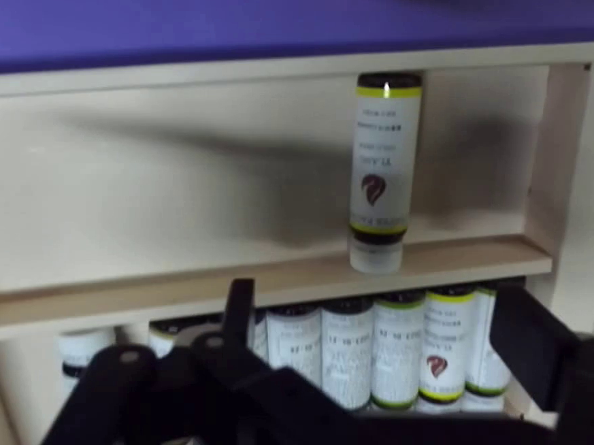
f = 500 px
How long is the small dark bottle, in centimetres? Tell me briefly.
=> Roughly 8 centimetres.
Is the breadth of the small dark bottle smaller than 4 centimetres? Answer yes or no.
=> Yes
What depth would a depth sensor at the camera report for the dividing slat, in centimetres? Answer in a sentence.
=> Its depth is about 21 centimetres.
